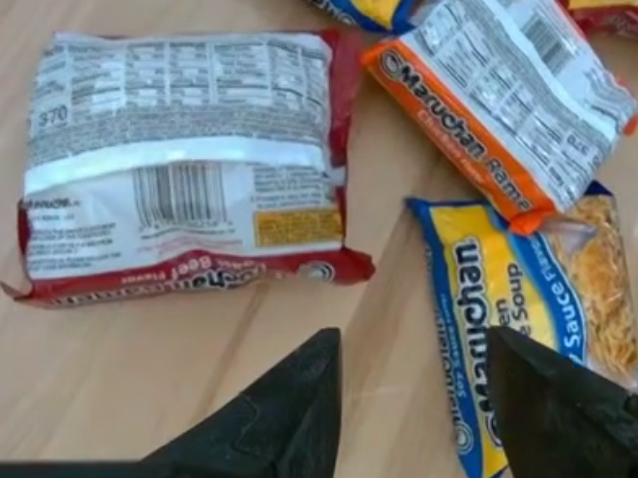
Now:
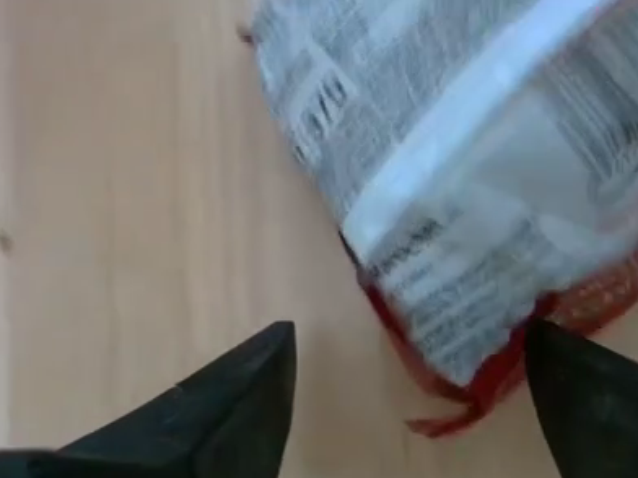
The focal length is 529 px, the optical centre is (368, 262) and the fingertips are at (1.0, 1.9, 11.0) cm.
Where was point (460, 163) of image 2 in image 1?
[91, 183]
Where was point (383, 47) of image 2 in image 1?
[95, 109]
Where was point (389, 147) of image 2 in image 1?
[66, 153]
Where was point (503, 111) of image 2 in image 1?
[118, 173]
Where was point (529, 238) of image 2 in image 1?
[103, 232]
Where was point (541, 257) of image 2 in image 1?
[103, 243]
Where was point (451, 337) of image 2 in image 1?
[43, 253]
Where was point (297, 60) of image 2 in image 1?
[55, 80]
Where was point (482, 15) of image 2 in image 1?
[136, 129]
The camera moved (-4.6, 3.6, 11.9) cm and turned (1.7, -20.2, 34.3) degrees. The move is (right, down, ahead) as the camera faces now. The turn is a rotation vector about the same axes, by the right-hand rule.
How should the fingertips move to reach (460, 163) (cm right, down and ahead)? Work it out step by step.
Same point in image 1: (91, 183)
Lens distortion: small
Without the rotation = (91, 183) rotated by (-1.7, 20.2, -34.3) degrees = (297, 306)
Parallax in x = 297 - 460 = -163 px
Pixels from centre = 297 - 368 = -71 px
Depth = (focal length * move right - pixels from centre * move ahead) / parallax = (529 * (-4.6) - (-71) * 11.9) / (-163) = (-2433.4 - (-844.9)) / (-163) = -1588.5 / (-163) = 9.7 cm
Right of the camera = (x - centre x) * depth / focal length = (460 - 368) * 9.7 / 529 = 1.7 cm
Down from the camera = (y - centre y) * depth / focal length = (163 - 262) * 9.7 / 529 = -1.8 cm
From the fingertips = (right, down, depth) - fingertips = (1.7, -1.8, 9.7) - (1.0, 1.9, 11.0) = (0.7, -3.7, -1.3) cm
Between the fingers? no
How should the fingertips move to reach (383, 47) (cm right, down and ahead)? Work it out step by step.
Same point in image 1: (95, 109)
Lens distortion: small
Without the rotation = (95, 109) rotated by (-1.7, 20.2, -34.3) degrees = (265, 250)
Parallax in y = 250 - 47 = 203 px
Pixels from centre = 250 - 262 = -12 px
Depth = (focal length * move down - pixels from centre * move ahead) / parallax = (529 * 3.6 - (-12) * 11.9) / 203 = (1904.4 - (-142.8)) / 203 = 2047.2 / 203 = 10.1 cm
Right of the camera = (x - centre x) * depth / focal length = (383 - 368) * 10.1 / 529 = 0.3 cm
Down from the camera = (y - centre y) * depth / focal length = (47 - 262) * 10.1 / 529 = -4.1 cm
From the fingertips = (right, down, depth) - fingertips = (0.3, -4.1, 10.1) - (1.0, 1.9, 11.0) = (-0.7, -6.0, -0.9) cm
Between the fingers? no
